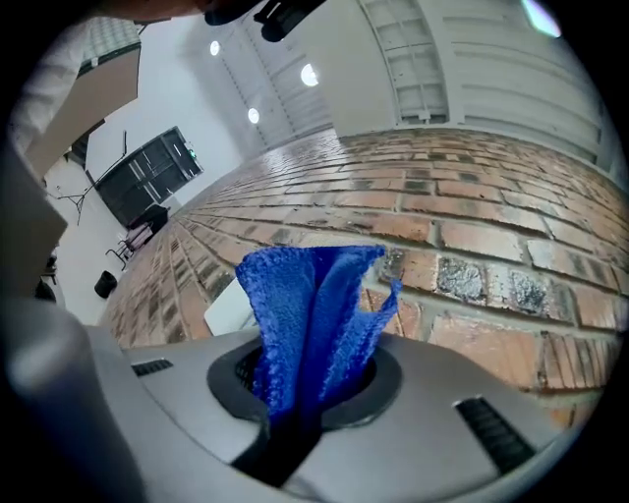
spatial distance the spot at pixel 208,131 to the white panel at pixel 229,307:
196.7 inches
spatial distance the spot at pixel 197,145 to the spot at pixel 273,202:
178.9 inches
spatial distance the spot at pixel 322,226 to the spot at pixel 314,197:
4.6 inches
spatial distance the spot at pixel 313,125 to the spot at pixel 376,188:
151.6 inches
